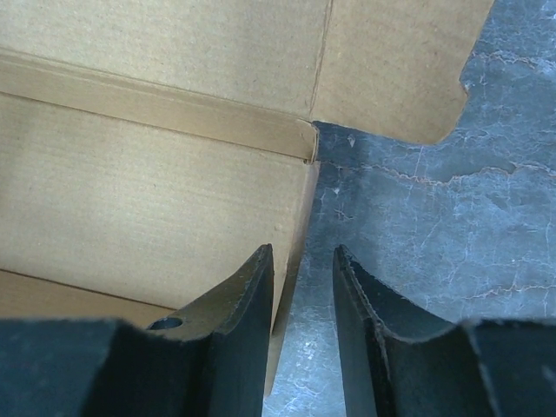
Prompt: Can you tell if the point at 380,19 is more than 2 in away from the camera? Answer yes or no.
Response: yes

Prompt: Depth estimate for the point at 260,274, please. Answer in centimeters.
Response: Around 11.0 cm.

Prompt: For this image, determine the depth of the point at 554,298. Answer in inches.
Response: 6.7 in, roughly.

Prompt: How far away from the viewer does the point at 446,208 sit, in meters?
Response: The camera is 0.172 m from the point at 446,208.

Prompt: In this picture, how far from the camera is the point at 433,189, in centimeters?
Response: Its depth is about 17.2 cm.

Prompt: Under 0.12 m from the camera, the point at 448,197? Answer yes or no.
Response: no

